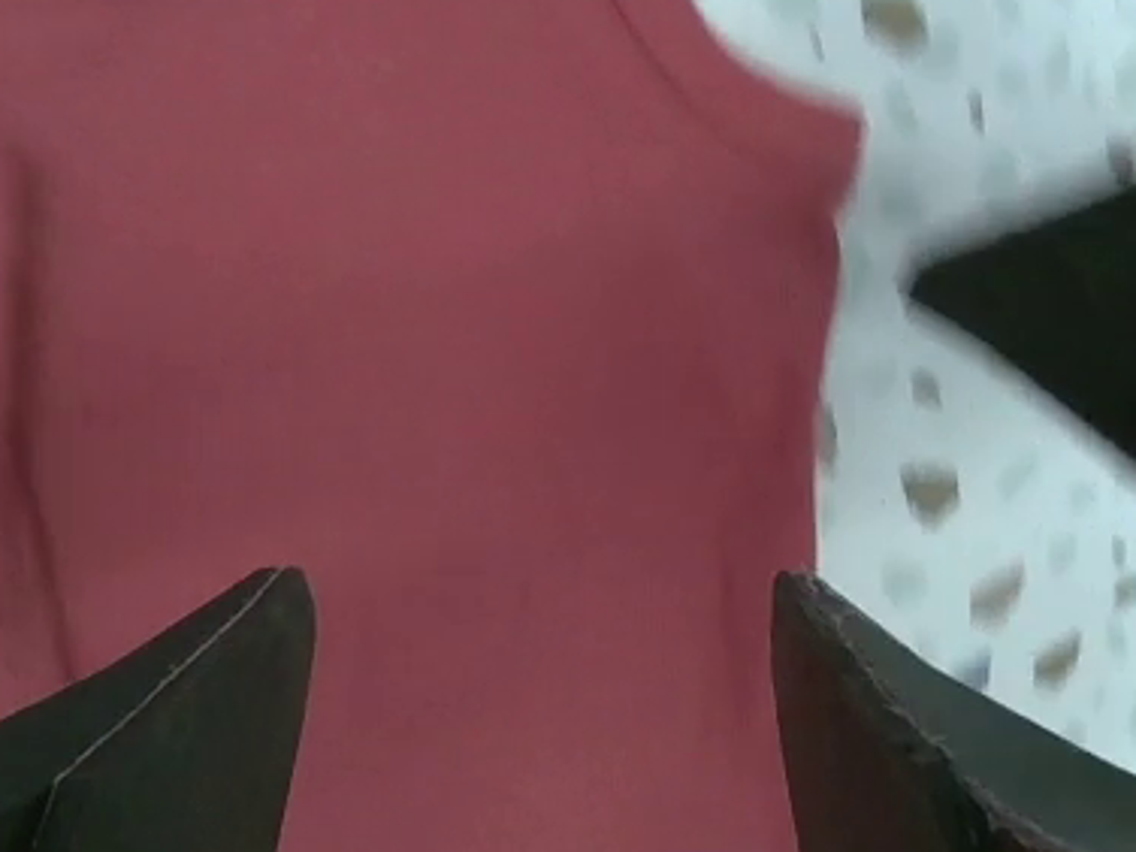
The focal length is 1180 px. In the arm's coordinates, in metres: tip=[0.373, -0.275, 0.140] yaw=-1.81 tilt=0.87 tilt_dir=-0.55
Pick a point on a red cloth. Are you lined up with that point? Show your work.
Red cloth: pixel (191, 140)
Spot straight below the gripper: (370, 493)
Gap right in the picture ≈ -0.038 m
Gap up in the picture ≈ 0.077 m
Picture right, in the arm's axes = (cos(yaw), sin(yaw)) = (cos(-1.81), sin(-1.81)) = (-0.237, -0.972)
Picture up, in the arm's axes = (-sin(yaw), cos(yaw)) = (0.972, -0.237)
Move = gap right * picture right + gap up * picture up = -0.038 * (-0.237, -0.972) + 0.077 * (0.972, -0.237) = (0.084, 0.019) m
Target = tip + move = (0.373, -0.275) + (0.084, 0.019) = (0.457, -0.256) m
Length of the move = sqrt(0.084^2 + 0.019^2) = 0.086 m
Lined up (within 0.02 m)? 0.086 >= 0.02, so no
